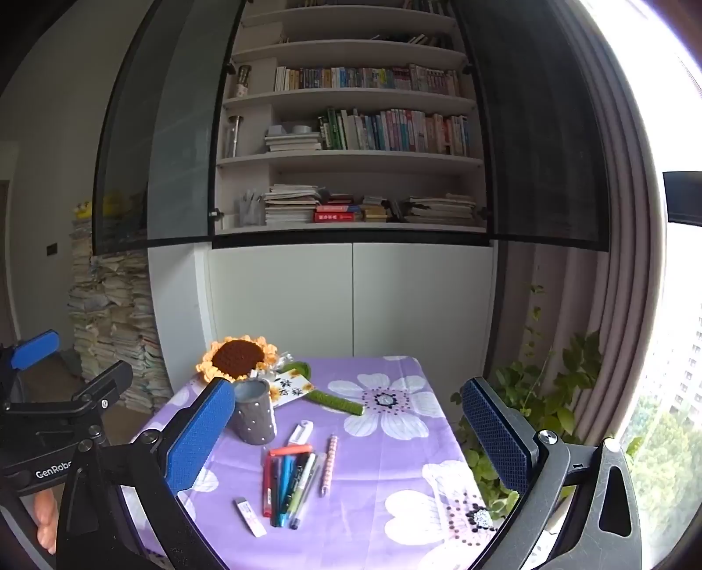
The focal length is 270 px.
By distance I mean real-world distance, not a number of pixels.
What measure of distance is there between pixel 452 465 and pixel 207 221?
0.995 metres

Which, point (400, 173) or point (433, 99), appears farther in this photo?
point (400, 173)

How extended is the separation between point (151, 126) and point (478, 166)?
4.231ft

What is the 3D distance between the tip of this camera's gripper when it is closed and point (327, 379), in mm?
522

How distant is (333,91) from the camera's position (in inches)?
30.57

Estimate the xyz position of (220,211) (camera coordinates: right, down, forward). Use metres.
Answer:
(-0.480, -0.329, 0.895)

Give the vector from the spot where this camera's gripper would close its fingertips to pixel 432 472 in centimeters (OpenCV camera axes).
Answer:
(12.4, 22.3, 20.2)

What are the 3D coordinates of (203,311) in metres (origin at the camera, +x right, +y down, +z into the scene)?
(-0.521, 0.041, 0.875)

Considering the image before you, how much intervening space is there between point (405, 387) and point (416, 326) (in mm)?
395

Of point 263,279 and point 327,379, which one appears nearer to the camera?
point 327,379

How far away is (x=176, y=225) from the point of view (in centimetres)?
69.8

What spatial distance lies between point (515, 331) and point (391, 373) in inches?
21.51

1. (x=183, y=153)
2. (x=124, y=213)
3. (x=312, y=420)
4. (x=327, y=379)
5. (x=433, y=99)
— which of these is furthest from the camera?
(x=124, y=213)

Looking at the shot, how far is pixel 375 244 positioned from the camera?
34.56 inches

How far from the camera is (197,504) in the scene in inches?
9.71

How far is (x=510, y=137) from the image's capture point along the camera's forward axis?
2.244 feet

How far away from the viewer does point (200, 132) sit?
717mm

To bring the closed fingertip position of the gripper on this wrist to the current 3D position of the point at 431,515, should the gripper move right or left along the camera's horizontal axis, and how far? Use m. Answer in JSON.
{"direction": "right", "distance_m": 0.104}

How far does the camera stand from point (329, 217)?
2.874 ft

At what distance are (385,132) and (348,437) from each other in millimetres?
1044

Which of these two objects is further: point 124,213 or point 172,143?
point 124,213

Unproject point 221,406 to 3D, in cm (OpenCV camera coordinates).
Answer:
(-5.1, 4.3, 9.3)

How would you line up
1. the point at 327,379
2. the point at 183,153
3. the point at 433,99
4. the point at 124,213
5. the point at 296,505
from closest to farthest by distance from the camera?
1. the point at 296,505
2. the point at 327,379
3. the point at 183,153
4. the point at 433,99
5. the point at 124,213

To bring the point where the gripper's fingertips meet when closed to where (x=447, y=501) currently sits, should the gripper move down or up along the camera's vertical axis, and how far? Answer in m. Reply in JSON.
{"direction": "down", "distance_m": 0.236}

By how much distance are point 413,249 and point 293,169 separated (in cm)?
60.3

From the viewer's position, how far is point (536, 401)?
0.532m

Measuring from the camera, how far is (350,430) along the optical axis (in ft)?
1.461
